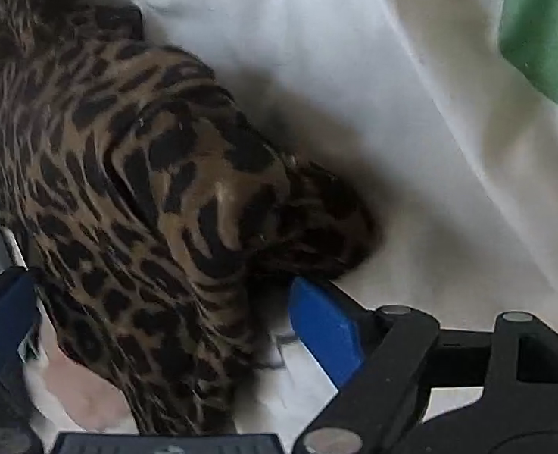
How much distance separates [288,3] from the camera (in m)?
0.192

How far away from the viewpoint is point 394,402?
7.3 cm

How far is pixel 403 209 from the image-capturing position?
0.175m

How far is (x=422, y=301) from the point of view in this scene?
0.175 metres

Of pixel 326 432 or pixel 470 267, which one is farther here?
pixel 470 267

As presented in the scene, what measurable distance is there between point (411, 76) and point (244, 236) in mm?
68

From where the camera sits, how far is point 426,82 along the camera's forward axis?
0.471 feet

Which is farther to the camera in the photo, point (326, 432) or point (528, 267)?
point (528, 267)

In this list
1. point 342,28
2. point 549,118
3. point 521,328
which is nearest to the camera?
point 521,328

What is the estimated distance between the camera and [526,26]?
0.431 ft

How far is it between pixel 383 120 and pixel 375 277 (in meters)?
0.052

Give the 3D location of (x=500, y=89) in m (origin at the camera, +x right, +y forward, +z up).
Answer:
(0.058, 0.136, 0.033)

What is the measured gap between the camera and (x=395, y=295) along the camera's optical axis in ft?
0.600

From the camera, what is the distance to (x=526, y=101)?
0.440ft

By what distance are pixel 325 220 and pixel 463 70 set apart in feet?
0.203

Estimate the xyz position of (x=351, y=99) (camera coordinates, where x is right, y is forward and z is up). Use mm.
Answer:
(24, 180, 41)

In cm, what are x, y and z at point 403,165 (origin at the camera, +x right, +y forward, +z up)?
(3.9, 17.1, 1.8)

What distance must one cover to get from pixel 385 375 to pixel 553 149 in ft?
0.275

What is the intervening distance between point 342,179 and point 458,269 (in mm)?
49

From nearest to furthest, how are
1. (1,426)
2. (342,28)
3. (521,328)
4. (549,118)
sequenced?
1. (1,426)
2. (521,328)
3. (549,118)
4. (342,28)

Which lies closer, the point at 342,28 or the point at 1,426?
the point at 1,426

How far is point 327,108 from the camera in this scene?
7.44 inches

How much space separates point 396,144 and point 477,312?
5.7 cm
